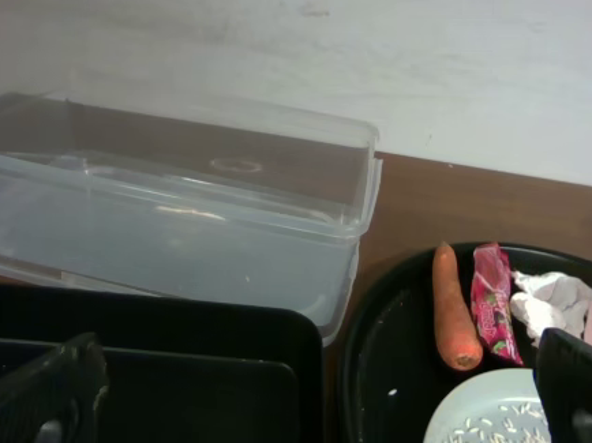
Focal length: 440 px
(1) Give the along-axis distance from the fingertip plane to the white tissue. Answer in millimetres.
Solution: 217 mm
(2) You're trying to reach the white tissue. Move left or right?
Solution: right
